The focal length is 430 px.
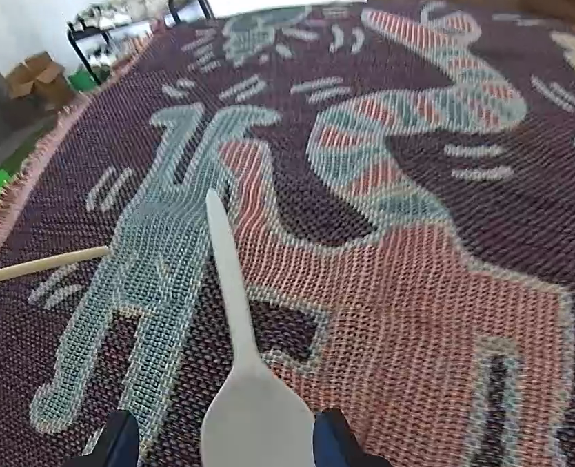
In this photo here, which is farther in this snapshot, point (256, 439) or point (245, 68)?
point (245, 68)

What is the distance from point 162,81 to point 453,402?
30.4 cm

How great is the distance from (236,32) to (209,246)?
0.252 metres

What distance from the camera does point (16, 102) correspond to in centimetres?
210.8

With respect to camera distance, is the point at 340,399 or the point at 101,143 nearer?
the point at 340,399

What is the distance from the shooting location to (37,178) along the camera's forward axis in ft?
0.902

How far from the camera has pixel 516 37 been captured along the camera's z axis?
0.266m

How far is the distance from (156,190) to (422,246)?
0.468 feet

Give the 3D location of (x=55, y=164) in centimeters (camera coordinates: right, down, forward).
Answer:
(-16.7, -5.7, 27.8)

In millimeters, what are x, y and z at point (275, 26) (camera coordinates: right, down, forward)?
(-4, -182, 340)

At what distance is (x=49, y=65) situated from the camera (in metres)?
2.049

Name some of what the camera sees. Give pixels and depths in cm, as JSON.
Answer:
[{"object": "white plastic spoon", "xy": [256, 439], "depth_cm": 12.6}, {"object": "blanket", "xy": [459, 286], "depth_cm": 15.0}]

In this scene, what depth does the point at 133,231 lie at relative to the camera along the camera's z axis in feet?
0.678

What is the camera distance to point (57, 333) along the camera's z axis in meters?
0.177

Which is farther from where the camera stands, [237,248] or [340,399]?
[237,248]

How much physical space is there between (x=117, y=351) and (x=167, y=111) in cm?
18.1

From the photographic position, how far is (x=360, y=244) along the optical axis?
171 millimetres

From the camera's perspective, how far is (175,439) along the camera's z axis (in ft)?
0.439
